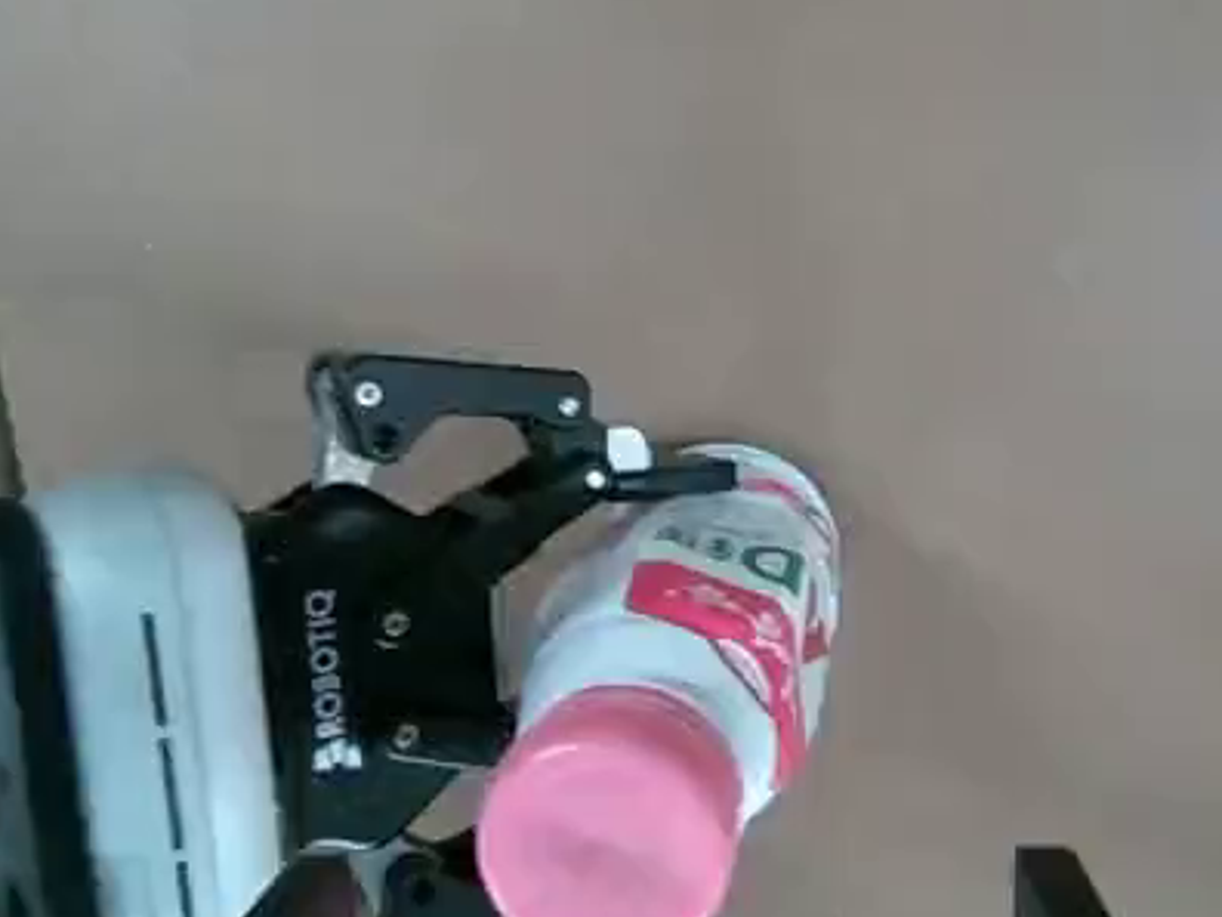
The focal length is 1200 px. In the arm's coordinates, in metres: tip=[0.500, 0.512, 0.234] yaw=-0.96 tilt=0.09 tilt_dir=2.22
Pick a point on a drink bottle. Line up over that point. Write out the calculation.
Drink bottle: at (695, 662)
Where the gripper would land: (718, 791)
Offset right in the picture ≈ -0.008 m
Offset up in the picture ≈ 0.010 m
Picture right, in the arm's axes = (cos(yaw), sin(yaw)) = (cos(-0.96), sin(-0.96)) = (0.574, -0.819)
Picture up, in the arm's axes = (-sin(yaw), cos(yaw)) = (0.819, 0.574)
Move = offset right × picture right + offset up × picture up = -0.008 × (0.574, -0.819) + 0.010 × (0.819, 0.574) = (0.004, 0.012) m
Goal = tip + move = (0.500, 0.512) + (0.004, 0.012) = (0.504, 0.524) m
Length of the move = √(0.004² + 0.012²) = 0.013 m
Lined up already (within 0.02 m)? 0.013 < 0.02, so yes
